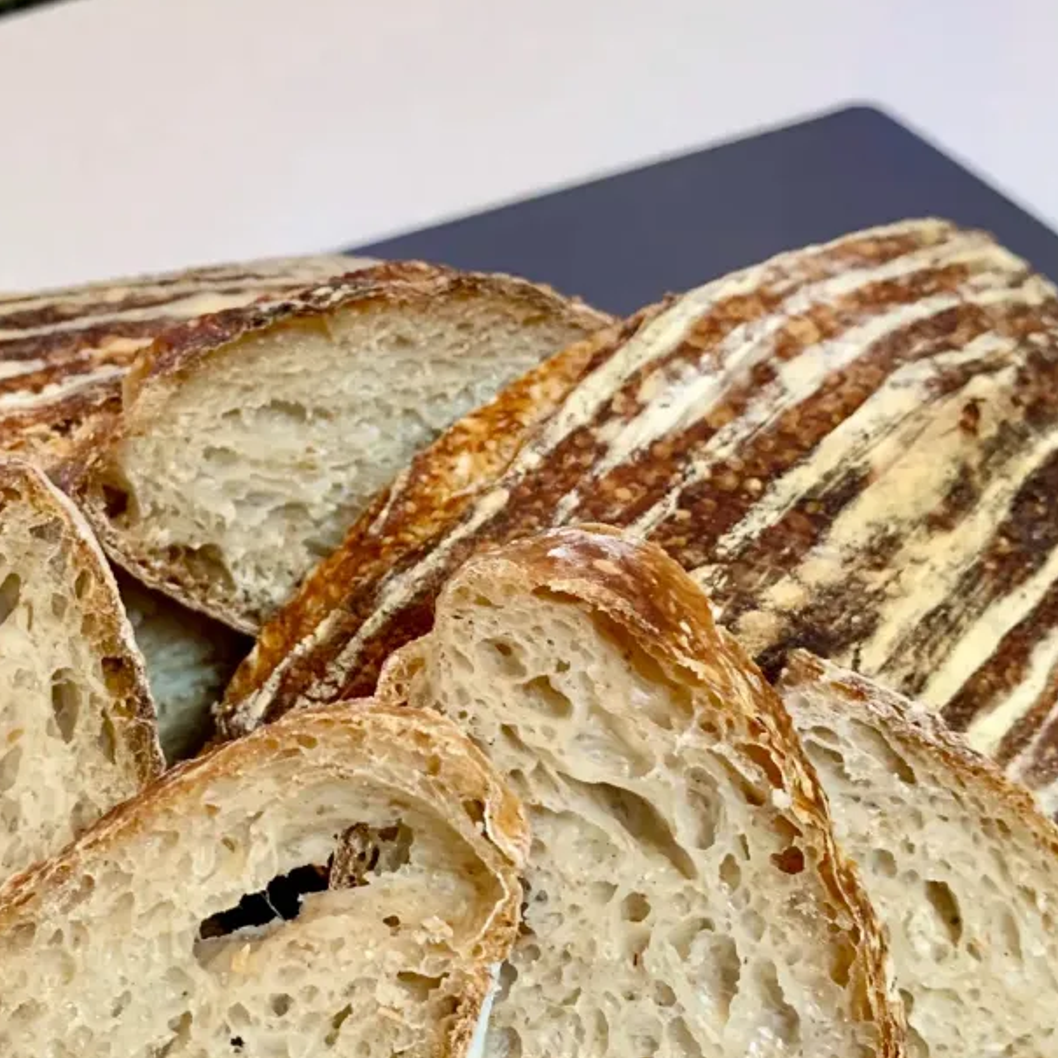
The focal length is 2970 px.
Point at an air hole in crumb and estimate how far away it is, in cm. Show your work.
Pixel: (268, 901)
Edges: (200, 936), (329, 871)
Size in pixels = sqrt((329 - 200)^2 + (936 - 871)^2) = 144 px
True size: about 1.9 cm
Distance = focal length * true size / size in pixels = 2970 * 1.9 / 144 = 39.2 cm
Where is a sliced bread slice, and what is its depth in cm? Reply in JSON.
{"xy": [668, 1006], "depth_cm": 36.7}
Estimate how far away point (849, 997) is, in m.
0.36
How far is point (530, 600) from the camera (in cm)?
35.7
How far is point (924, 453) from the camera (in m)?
0.41
